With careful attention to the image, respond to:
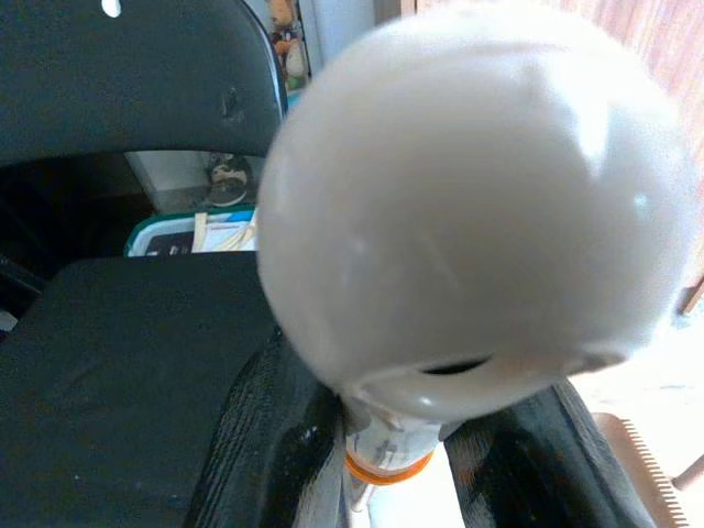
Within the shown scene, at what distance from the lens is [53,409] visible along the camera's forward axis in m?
0.470

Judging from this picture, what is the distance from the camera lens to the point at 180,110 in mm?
457

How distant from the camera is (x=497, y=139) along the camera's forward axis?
0.064 m

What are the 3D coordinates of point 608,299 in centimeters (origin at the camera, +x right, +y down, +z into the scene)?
(3.6, 0.5, 6.5)

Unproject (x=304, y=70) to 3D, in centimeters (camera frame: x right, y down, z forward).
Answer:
(-10.3, -36.9, 84.9)

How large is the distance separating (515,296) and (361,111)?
0.035 m

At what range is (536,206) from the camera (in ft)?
0.206

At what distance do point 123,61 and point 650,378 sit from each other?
3.211 ft

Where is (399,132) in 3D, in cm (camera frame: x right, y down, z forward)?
(0.6, -1.9, 6.4)

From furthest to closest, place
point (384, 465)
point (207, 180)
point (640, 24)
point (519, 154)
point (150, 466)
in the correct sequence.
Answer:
1. point (207, 180)
2. point (640, 24)
3. point (150, 466)
4. point (384, 465)
5. point (519, 154)

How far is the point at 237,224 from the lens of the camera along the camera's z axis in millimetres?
922

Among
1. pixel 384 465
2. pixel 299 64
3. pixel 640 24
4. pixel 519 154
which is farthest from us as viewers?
pixel 299 64

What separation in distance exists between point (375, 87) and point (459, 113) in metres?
0.013

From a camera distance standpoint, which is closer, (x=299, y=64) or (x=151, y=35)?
(x=151, y=35)

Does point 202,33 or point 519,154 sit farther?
point 202,33

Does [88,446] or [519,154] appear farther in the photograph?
[88,446]

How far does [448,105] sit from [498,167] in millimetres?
12

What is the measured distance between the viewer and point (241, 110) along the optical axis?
450 mm

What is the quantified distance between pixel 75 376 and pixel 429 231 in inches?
22.00

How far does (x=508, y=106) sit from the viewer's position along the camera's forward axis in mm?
66

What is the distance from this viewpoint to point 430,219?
6.3 cm

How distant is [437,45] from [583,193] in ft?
0.106

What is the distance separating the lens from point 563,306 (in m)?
0.063
